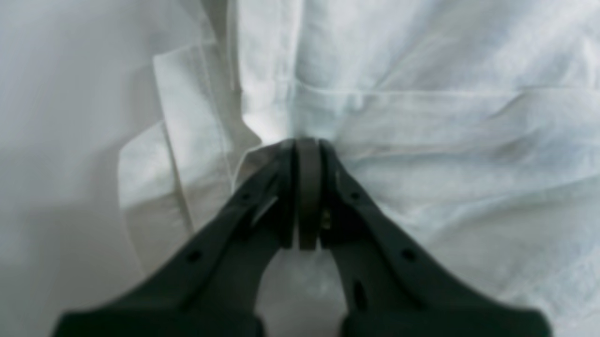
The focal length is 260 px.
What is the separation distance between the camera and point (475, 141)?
10.2cm

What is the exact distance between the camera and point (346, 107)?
0.341ft

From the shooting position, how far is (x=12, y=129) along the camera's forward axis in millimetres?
102

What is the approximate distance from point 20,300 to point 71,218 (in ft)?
0.179

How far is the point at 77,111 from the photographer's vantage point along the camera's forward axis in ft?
0.328

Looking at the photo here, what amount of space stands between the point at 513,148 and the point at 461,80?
3.4 centimetres

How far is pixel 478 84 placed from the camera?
0.100 metres

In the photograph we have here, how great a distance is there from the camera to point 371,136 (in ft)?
0.346

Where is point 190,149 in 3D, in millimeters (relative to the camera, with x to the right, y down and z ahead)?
(-47, -9, 104)

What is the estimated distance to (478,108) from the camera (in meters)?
0.099

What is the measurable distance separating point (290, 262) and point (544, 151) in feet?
0.369

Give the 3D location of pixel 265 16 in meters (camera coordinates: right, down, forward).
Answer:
(-0.014, -0.056, 0.092)

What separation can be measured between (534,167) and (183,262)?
5.08 inches

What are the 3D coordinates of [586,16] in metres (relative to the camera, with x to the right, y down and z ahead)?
(0.108, -0.060, 0.094)

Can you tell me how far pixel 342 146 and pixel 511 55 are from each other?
73mm

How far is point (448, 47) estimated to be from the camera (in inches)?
3.89

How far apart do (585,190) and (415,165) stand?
69 mm

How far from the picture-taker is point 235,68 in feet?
0.319

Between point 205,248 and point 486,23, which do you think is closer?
point 205,248

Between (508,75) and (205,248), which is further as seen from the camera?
(508,75)
